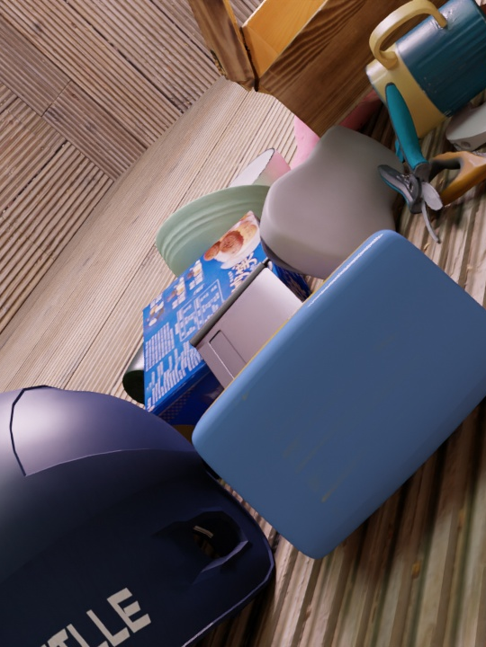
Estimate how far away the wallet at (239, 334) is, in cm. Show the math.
Edge pixels: (284, 284), (207, 366)
Physical span across the view ≈ 8.3 cm
Span in the image = sqrt((284 - 207)^2 + (366 - 284)^2) = 112 px
Focal length ≈ 830 px
Depth = focal length * physical span / span in the image = 830 * 8.3 / 112 = 61.5 cm
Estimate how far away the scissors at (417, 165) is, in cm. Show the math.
Edge pixels: (388, 83), (438, 243)
Physical span across the view ≈ 14.0 cm
Span in the image = sqrt((438 - 388)^2 + (243 - 83)^2) = 168 px
Depth = focal length * physical span / span in the image = 830 * 14.0 / 168 = 69.2 cm
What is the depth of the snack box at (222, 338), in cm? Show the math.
Edge pixels: (266, 261), (145, 408)
Physical span across the view ≈ 17.3 cm
Span in the image = sqrt((266 - 145)^2 + (408 - 261)^2) = 190 px
Depth = focal length * physical span / span in the image = 830 * 17.3 / 190 = 75.6 cm
